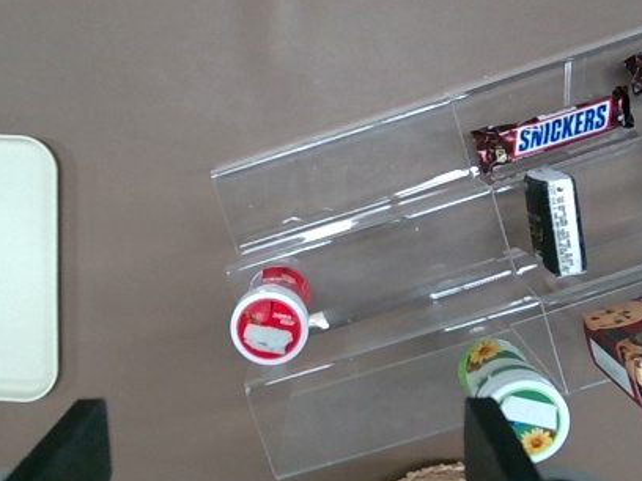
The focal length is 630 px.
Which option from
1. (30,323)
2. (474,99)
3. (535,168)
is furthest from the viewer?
(30,323)

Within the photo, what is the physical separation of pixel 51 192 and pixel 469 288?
404 millimetres

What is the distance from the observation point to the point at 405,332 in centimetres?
57.2

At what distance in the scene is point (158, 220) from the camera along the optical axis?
599mm

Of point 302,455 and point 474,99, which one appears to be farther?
point 474,99

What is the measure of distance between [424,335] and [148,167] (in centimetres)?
29.7

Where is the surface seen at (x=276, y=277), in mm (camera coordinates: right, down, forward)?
(-33, 27, 465)

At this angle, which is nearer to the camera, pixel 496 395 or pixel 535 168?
pixel 496 395

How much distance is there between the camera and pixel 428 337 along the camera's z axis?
1.796 ft

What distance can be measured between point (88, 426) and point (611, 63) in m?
0.56

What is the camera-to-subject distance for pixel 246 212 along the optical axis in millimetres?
591

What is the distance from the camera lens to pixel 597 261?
22.60 inches

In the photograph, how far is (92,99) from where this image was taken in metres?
0.58

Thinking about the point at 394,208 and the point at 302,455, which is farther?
the point at 394,208

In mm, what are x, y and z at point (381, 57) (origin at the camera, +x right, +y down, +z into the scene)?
(55, -168, 559)

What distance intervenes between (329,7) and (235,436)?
0.42 metres

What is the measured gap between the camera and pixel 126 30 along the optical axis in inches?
22.28

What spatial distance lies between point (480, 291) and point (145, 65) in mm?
375

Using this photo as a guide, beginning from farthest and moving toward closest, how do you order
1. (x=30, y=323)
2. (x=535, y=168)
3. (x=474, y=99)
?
(x=30, y=323) > (x=474, y=99) > (x=535, y=168)

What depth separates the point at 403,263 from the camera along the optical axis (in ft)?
1.94

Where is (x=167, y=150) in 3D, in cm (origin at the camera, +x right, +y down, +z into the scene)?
(-14.4, -8.5, 58.4)

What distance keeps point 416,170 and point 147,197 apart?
0.26m

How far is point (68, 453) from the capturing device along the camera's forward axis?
12.5cm
